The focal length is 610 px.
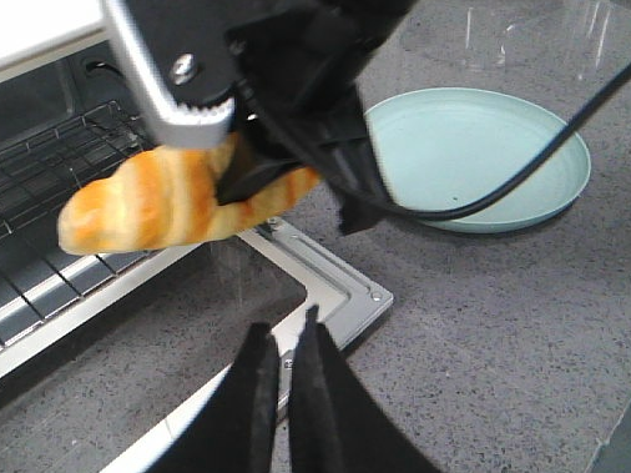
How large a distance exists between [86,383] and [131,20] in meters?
0.272

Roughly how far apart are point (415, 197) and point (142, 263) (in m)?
0.230

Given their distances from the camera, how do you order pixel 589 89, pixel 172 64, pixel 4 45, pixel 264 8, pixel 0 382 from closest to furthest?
pixel 172 64, pixel 264 8, pixel 4 45, pixel 0 382, pixel 589 89

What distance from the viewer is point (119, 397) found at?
0.383 metres

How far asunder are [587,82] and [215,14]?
563mm

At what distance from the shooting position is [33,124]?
1.604ft

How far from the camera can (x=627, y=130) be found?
0.589 metres

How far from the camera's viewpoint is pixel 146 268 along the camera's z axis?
406 mm

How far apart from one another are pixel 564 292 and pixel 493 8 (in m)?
0.492

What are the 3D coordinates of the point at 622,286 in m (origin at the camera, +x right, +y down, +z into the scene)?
(0.214, 0.034, 0.448)

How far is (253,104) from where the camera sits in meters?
0.227

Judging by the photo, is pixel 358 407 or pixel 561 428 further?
pixel 561 428

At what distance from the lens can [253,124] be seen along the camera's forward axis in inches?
10.12

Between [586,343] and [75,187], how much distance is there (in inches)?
15.53

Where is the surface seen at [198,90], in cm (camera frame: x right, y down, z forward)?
(-3.7, -4.6, 18.9)

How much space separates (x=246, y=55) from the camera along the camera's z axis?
22.9cm

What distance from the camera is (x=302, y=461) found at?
0.306ft

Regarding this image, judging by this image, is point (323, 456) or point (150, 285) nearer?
point (323, 456)

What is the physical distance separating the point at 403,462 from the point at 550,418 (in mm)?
336

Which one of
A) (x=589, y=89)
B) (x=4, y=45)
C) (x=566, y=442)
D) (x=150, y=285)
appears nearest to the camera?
(x=4, y=45)

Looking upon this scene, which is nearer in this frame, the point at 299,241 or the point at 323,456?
the point at 323,456

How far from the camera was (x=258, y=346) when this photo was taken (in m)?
0.101

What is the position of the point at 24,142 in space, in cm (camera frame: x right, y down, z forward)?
(-23.8, -7.6, 49.0)
